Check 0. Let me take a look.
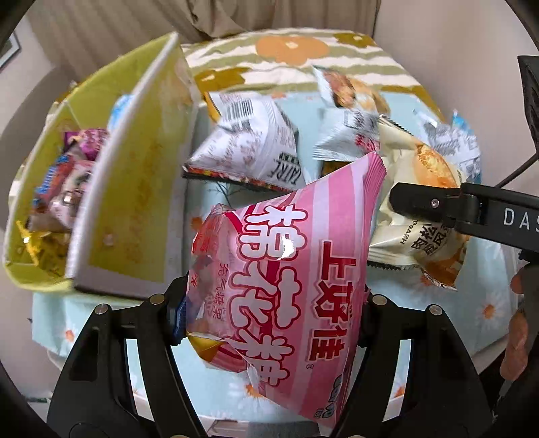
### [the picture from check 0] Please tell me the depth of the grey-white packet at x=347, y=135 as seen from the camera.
0.170 m

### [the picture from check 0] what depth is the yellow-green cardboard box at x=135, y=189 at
0.126 m

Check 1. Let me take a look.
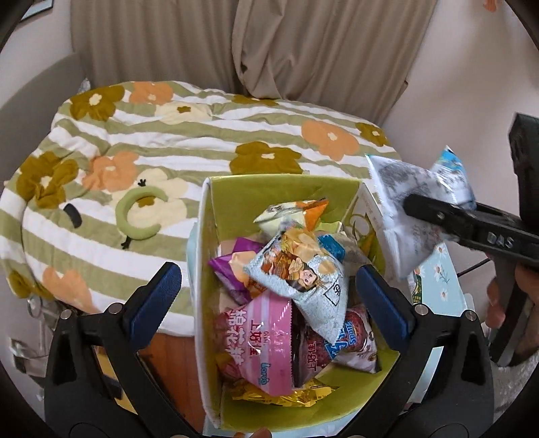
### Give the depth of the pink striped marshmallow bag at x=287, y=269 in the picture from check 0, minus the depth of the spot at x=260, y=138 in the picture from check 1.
-0.752 m

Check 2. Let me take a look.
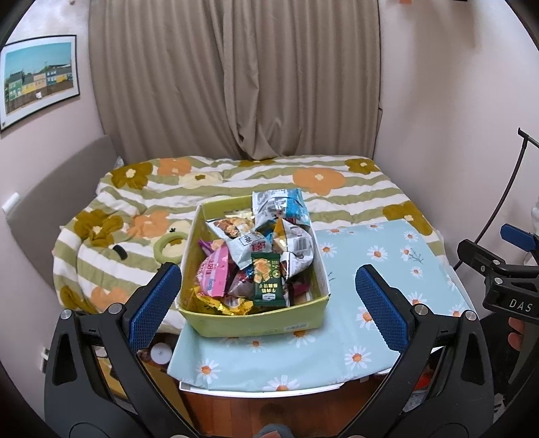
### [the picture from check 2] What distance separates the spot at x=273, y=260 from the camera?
0.349 m

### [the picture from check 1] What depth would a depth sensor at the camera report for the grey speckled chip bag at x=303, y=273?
0.185 m

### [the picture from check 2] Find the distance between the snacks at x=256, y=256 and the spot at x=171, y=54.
1.449 m

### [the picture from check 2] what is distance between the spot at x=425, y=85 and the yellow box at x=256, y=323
1.324 m

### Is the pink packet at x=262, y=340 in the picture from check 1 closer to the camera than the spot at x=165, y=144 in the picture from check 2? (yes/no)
Yes

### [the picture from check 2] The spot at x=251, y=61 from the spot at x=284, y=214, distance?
1.075 m

